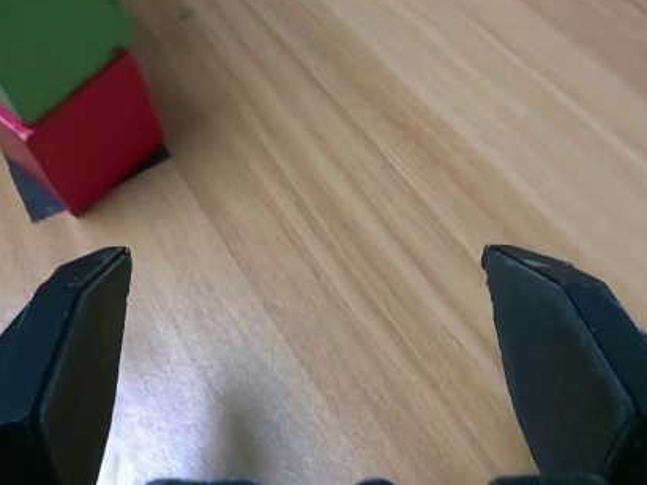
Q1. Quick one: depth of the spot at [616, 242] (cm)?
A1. Its depth is about 18.0 centimeters.

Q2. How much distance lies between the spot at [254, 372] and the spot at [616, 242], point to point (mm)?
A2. The distance is about 104 millimeters.

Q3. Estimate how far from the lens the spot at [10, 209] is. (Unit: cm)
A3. Estimated at 18.6 centimeters.

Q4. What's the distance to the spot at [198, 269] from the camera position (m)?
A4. Somewhere near 0.175 meters.

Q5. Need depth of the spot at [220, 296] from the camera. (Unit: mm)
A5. About 170 millimeters from the camera.

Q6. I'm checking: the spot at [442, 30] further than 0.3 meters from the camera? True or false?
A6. false

